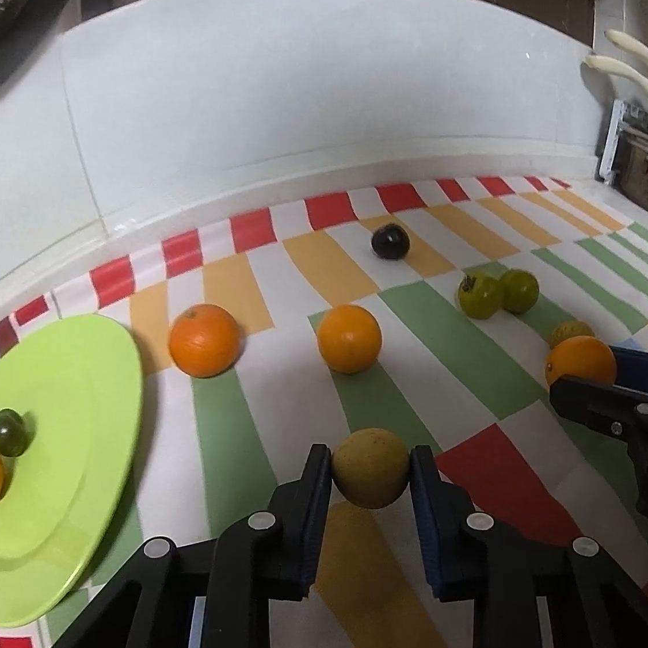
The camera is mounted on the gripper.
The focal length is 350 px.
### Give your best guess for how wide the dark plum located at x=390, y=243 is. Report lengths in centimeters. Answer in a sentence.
The breadth of the dark plum located at x=390, y=243 is about 2.9 cm.

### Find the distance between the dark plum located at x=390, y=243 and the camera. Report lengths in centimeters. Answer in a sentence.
The distance between the camera and the dark plum located at x=390, y=243 comes out to 24.4 cm.

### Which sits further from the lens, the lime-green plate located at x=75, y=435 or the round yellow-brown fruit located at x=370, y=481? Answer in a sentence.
Of the round yellow-brown fruit located at x=370, y=481 and the lime-green plate located at x=75, y=435, the one sitting further away is the lime-green plate.

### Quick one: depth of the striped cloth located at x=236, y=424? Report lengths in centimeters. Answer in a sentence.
Seen from the camera, the striped cloth located at x=236, y=424 lies at a depth of 16.1 cm.

